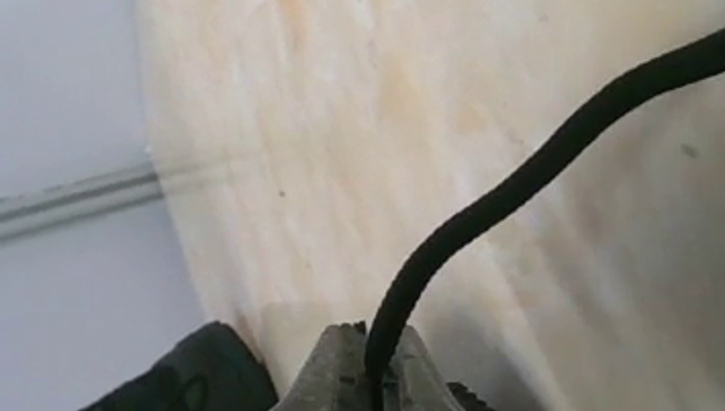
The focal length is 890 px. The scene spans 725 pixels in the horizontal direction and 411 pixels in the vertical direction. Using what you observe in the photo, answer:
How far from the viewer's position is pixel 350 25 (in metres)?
0.228

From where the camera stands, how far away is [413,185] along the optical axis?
0.703ft

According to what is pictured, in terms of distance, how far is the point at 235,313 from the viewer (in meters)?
0.589

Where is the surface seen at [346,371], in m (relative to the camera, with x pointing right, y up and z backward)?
(-0.002, -0.022, -0.117)

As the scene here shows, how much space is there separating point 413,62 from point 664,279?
85mm

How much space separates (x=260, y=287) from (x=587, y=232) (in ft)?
1.105

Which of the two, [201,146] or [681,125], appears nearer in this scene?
[681,125]

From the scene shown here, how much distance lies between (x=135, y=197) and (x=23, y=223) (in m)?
0.107

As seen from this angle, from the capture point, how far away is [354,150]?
25.1 centimetres

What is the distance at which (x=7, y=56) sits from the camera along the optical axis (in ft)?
2.176

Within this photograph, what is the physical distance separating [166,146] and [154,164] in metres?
0.158

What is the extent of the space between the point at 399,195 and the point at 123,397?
1.182ft

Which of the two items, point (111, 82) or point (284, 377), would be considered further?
point (111, 82)

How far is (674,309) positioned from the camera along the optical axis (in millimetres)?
128

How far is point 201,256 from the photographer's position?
69.1 cm

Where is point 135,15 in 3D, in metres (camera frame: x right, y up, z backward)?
(-0.166, 0.140, -0.661)

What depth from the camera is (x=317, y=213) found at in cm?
31.1

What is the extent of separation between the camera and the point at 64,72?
70.6cm

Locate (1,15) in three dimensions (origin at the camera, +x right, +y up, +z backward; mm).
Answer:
(-249, 131, -622)

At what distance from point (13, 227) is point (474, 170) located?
2.479 feet

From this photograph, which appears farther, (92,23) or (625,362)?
(92,23)

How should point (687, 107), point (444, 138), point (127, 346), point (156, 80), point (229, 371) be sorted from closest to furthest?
point (687, 107), point (444, 138), point (229, 371), point (156, 80), point (127, 346)

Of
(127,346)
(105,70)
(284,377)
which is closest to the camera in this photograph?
(284,377)
